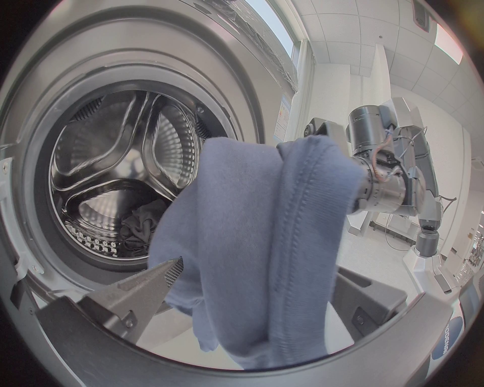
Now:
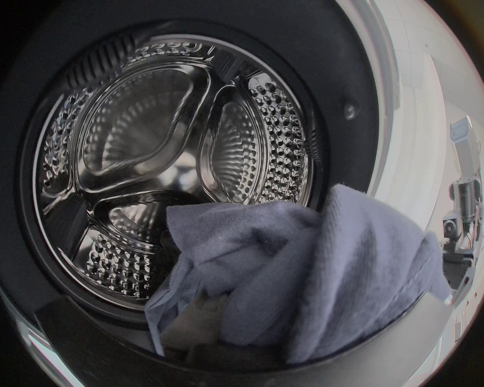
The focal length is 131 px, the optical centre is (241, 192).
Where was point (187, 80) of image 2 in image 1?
[132, 92]
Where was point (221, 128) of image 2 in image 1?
[159, 126]
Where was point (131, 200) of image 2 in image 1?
[95, 192]
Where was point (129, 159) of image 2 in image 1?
[90, 159]
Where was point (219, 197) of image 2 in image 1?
[164, 181]
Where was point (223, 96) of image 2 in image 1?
[160, 101]
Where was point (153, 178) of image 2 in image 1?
[110, 171]
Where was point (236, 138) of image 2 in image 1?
[173, 132]
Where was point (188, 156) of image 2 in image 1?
[135, 151]
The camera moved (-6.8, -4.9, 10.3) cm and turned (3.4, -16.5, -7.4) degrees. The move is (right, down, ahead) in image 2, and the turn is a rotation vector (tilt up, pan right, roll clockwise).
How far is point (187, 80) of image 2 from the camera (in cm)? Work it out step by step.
Same point in image 1: (132, 92)
Lens distortion: too large to triangulate
Depth ≈ 21.4 cm
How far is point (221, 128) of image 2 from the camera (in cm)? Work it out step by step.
Same point in image 1: (159, 126)
Lens distortion: too large to triangulate
Depth ≈ 29.4 cm
